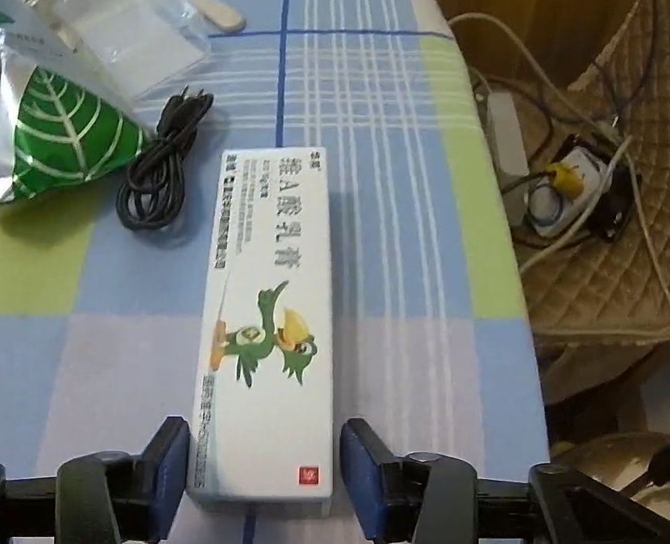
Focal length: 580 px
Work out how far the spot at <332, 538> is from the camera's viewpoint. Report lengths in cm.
16.0cm.

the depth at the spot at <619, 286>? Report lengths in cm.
59.6cm.

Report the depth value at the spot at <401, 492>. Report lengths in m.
0.095m.

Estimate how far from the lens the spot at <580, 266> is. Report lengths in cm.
60.8cm.

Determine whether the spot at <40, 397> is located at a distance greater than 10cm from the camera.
Yep.

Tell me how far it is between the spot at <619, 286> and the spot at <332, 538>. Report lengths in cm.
54.3cm.

